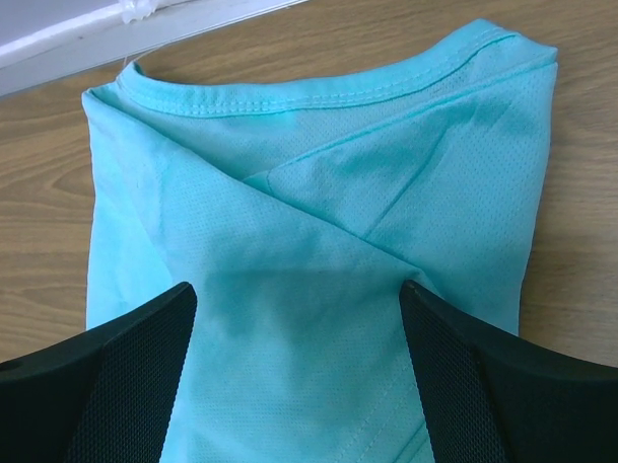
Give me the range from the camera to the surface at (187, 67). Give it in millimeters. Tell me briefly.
Approximately 203 millimeters.
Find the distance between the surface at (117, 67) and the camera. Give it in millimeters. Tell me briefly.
Its depth is about 227 millimeters.
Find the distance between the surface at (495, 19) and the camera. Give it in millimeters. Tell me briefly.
Approximately 136 millimeters.
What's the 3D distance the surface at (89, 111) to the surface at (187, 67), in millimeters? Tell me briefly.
Roughly 52 millimeters in a straight line.
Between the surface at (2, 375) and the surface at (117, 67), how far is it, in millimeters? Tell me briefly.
They're about 208 millimeters apart.
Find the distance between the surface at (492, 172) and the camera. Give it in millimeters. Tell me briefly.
About 128 millimeters.
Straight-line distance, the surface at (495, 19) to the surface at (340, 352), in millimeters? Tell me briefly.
131 millimeters
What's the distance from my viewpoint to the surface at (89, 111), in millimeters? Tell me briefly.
Roughly 194 millimeters.
